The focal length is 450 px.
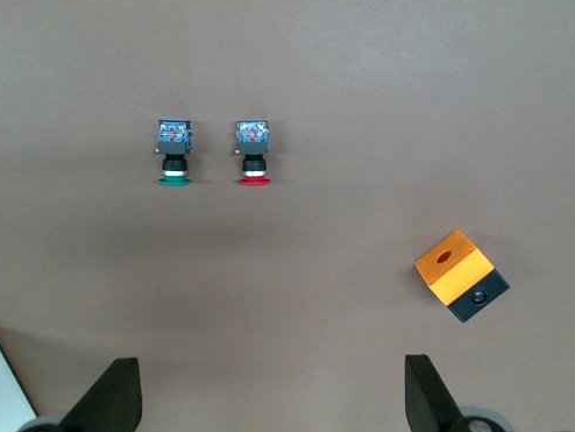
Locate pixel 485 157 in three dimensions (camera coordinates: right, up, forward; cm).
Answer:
(24.6, 7.2, 54.7)

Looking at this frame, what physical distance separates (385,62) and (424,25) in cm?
6.0

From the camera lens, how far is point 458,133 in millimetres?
540

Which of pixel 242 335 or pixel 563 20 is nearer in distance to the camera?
pixel 563 20

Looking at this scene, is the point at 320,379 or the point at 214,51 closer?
the point at 214,51

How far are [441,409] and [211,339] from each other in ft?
1.804

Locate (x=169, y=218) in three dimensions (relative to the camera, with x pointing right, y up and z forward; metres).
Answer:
(-0.152, -0.003, 0.587)

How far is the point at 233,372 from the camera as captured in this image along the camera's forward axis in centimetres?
64.6

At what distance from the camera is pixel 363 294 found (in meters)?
0.605

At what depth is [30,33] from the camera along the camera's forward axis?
1.740 feet

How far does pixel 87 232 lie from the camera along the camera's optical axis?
1.959 feet

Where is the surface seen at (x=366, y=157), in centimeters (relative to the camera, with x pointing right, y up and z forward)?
(9.7, 7.2, 55.4)

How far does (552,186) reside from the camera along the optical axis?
0.553 m

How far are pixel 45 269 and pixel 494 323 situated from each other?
610 mm

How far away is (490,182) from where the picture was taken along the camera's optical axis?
1.821 feet

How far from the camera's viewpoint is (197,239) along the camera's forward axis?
59.3 cm

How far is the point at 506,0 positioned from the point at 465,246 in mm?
288

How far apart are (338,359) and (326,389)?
0.169 ft

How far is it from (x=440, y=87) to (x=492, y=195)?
0.152 metres

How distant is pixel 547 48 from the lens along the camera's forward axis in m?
0.508

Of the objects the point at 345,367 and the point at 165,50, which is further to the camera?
the point at 345,367
